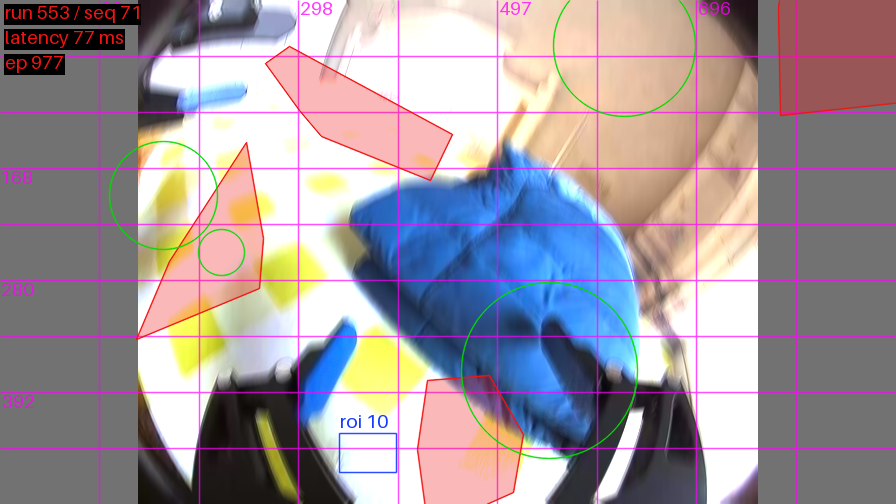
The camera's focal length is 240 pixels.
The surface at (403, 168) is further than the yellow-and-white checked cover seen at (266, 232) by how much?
202 mm

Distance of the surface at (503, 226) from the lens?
143 mm

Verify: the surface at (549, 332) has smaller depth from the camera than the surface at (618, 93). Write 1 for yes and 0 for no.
1

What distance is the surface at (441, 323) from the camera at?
127 mm

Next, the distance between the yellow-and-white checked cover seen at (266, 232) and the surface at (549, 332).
249 mm

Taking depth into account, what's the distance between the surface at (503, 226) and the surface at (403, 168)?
300 mm

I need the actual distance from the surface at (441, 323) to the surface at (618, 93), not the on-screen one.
1178 mm

